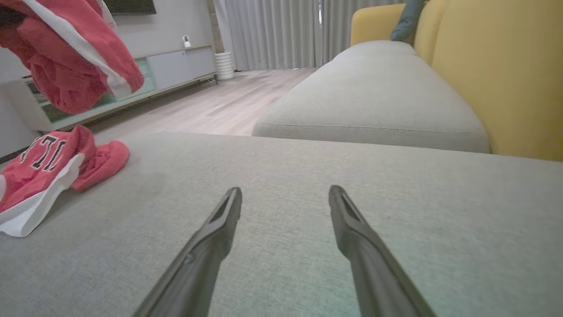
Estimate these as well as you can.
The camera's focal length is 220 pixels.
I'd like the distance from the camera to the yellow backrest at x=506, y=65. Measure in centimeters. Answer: 43.2 cm
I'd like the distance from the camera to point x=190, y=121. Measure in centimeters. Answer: 175.0 cm
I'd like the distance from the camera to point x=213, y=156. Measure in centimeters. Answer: 33.6 cm
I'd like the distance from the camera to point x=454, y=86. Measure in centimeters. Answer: 73.6 cm
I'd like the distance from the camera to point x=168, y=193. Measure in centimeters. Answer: 25.9 cm
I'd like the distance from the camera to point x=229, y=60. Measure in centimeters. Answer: 321.5 cm
